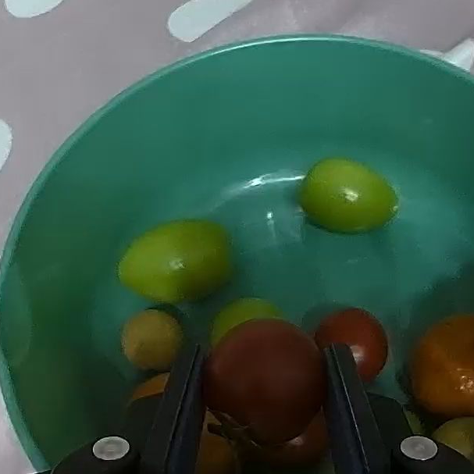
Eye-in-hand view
Input: The small red tomato @ x=354, y=328 is not as close as the dark red tomato @ x=263, y=377 to which side edge of the photo, left or right?
(A) left
(B) right
Output: (A)
Input: So that the arms' paths don't cross, which object should the left-hand arm in the image handle, the dark red tomato @ x=263, y=377 or the small red tomato @ x=354, y=328?
(A) the dark red tomato
(B) the small red tomato
Output: (A)
